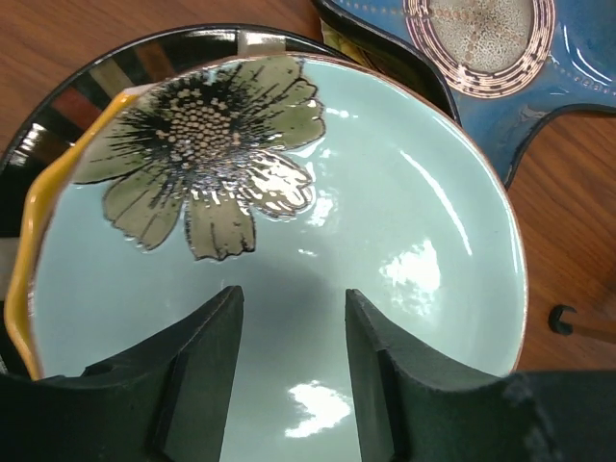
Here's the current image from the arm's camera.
the pale green plate at 414,250 horizontal side vs hand = right
